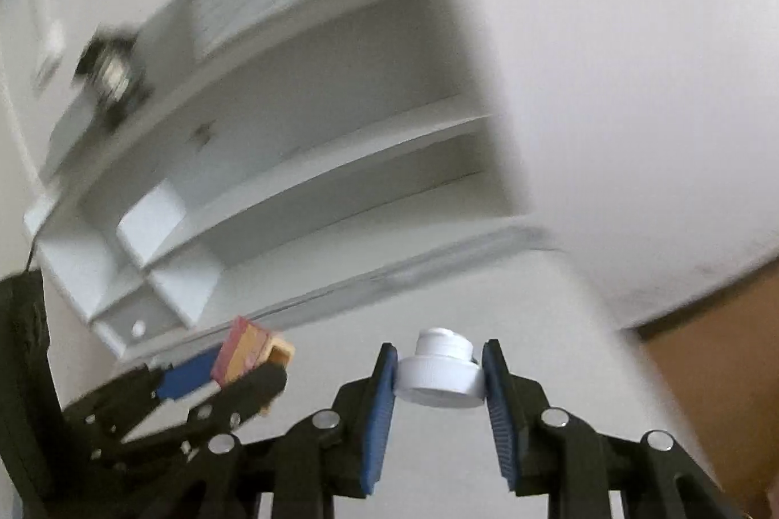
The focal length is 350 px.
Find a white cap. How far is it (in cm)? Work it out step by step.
Pixel: (443, 374)
Endpoints: (398, 365), (480, 369)
Size in the image = √((480 - 398)² + (369 - 365)²) = 82 px
Actual size ≈ 2.7 cm
Distance from the camera = focal length × actual size / size in the image = 350 × 2.7 / 82 = 11.5 cm
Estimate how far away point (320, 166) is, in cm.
40.7
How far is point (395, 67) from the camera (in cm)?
39.5
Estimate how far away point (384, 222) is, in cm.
50.4
